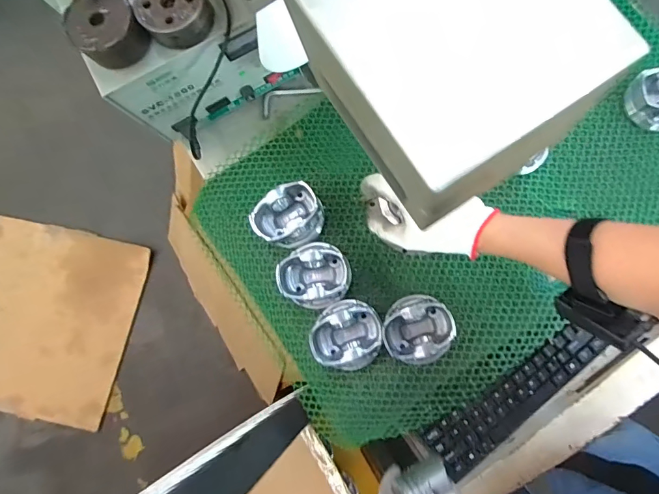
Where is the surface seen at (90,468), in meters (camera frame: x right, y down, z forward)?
(-0.679, 0.644, 1.373)

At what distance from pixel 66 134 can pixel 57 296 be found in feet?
1.69

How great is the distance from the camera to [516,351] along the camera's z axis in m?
0.50

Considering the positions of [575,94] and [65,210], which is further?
[65,210]

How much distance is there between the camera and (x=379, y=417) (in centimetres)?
51.8

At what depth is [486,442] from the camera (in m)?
0.57

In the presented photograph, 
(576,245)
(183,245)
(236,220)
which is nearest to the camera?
(576,245)

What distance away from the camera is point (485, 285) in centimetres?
50.7

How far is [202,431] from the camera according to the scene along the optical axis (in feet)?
4.51

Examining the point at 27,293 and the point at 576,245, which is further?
the point at 27,293

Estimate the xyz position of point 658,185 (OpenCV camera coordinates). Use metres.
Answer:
(0.430, -0.081, 0.488)

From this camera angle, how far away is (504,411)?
563 mm

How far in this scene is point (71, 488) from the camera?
135.3 cm

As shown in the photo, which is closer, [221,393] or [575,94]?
[575,94]

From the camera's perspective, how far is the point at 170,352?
4.519 feet

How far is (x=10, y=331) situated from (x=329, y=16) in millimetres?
1695

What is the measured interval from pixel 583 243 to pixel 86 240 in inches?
61.07

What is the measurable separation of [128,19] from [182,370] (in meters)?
1.13

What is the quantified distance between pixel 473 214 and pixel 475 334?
15.7cm

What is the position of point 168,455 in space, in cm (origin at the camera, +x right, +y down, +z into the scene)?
(-46.0, 61.6, 135.8)

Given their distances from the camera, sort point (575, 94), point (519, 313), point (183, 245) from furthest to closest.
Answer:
1. point (183, 245)
2. point (519, 313)
3. point (575, 94)

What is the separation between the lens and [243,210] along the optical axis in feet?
1.91

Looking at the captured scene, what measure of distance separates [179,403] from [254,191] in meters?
1.02
